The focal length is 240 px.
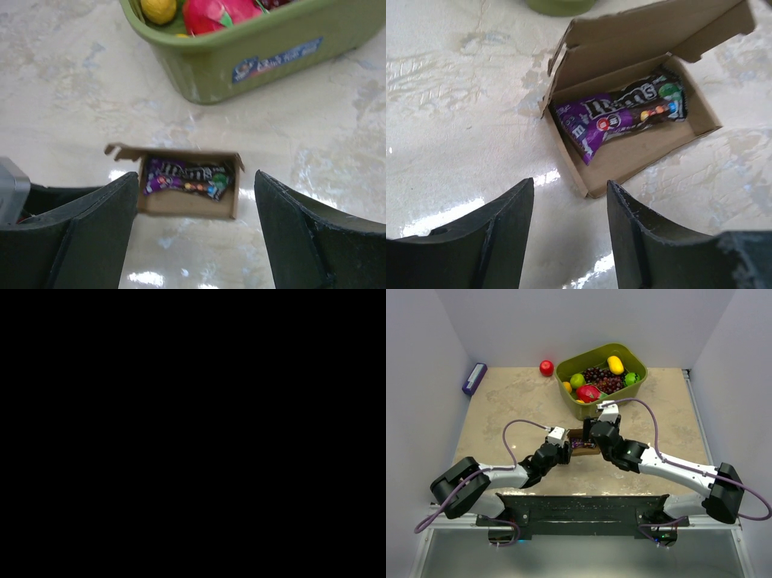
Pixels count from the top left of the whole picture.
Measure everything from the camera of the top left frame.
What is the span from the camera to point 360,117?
0.339m

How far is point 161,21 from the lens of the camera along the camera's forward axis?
1.252ft

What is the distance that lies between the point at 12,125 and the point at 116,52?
223mm

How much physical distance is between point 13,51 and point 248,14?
46.2 centimetres

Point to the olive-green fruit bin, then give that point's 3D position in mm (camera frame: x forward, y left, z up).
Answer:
(241, 60), at (262, -49, 97)

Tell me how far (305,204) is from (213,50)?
182 mm

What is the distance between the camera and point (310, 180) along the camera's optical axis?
0.321 metres

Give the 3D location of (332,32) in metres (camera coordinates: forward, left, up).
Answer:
(0.278, -0.159, 0.138)

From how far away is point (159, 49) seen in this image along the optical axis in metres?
0.241

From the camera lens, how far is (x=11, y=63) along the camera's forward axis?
457 millimetres

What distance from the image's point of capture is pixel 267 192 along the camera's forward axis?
0.399 feet

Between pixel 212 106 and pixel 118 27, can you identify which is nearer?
pixel 212 106

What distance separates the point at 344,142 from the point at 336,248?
32.0 cm

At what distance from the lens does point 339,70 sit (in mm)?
365

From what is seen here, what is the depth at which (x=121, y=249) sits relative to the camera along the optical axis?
117mm

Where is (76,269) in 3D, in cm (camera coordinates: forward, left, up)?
(7.4, 3.8, -3.8)

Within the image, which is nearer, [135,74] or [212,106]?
[212,106]
